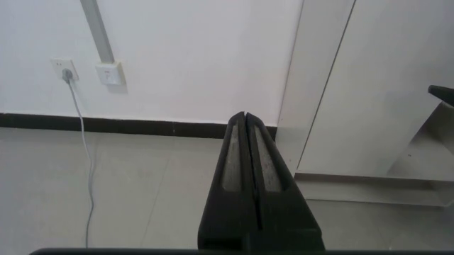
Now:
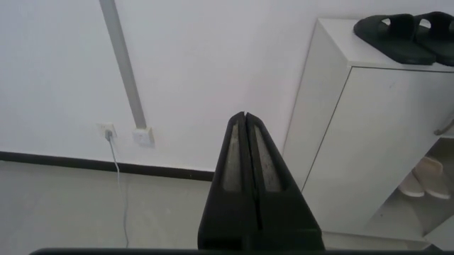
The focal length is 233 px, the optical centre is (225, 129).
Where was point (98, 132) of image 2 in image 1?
[54, 72]
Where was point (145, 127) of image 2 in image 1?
[112, 62]
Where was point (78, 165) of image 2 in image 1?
[34, 124]
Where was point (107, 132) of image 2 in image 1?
[65, 71]
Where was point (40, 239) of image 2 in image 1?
out of view
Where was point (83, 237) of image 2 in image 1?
[33, 204]
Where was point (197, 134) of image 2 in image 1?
[178, 69]
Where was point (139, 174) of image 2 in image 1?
[110, 133]
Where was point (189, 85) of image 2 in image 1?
out of view
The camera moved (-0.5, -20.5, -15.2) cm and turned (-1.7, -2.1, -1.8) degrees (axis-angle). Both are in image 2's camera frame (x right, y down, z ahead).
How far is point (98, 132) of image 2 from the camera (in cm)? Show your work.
In image 1: (54, 72)
Lens distortion: small
With the camera's turn undone = (54, 72) rotated by (1.7, 2.1, 1.8) degrees = (67, 61)
Shift in y = 61 - 132 = -71 px
Pixels from centre = 61 - 129 = -68 px
Depth = (focal length * move down - pixels from centre * move ahead) / shift = (233 * (-20.5) - (-68) * (-15.2)) / (-71) = (-4776.5 - 1033.6) / (-71) = -5810.1 / (-71) = 81.8 cm
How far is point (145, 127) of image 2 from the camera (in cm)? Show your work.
In image 1: (112, 62)
Lens distortion: small
With the camera's turn undone = (112, 62) rotated by (1.7, 2.1, 1.8) degrees = (124, 52)
Shift in y = 52 - 127 = -75 px
Pixels from centre = 52 - 129 = -77 px
Depth = (focal length * move down - pixels from centre * move ahead) / shift = (233 * (-20.5) - (-77) * (-15.2)) / (-75) = (-4776.5 - 1170.4) / (-75) = -5946.9 / (-75) = 79.3 cm
